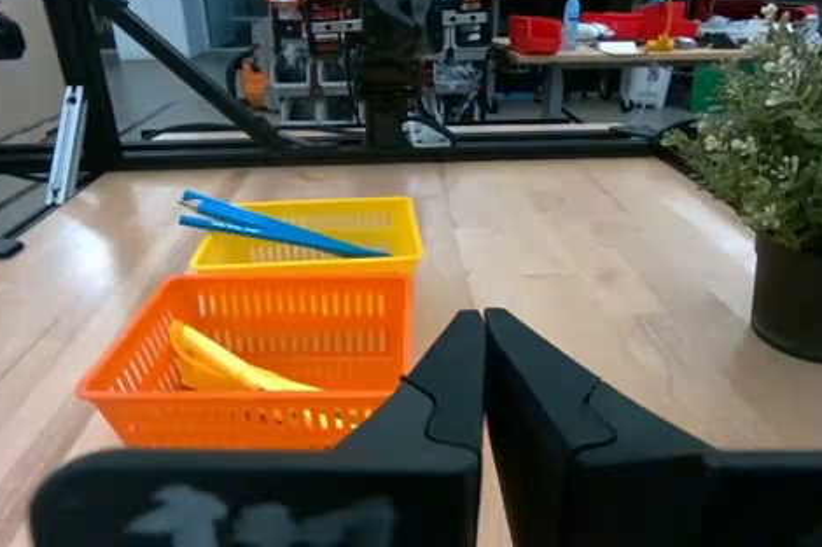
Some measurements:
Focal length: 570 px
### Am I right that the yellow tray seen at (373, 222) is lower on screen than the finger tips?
No.

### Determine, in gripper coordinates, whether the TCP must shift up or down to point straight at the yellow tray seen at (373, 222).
Down.

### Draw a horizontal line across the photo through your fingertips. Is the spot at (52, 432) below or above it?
Below.

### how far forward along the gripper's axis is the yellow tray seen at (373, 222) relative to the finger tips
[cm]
33.8 cm.

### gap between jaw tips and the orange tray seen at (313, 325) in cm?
26.1 cm.

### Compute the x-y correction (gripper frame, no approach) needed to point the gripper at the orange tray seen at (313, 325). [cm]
8.1 cm to the left / 12.2 cm down.

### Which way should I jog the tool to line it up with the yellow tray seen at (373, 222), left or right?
Left.

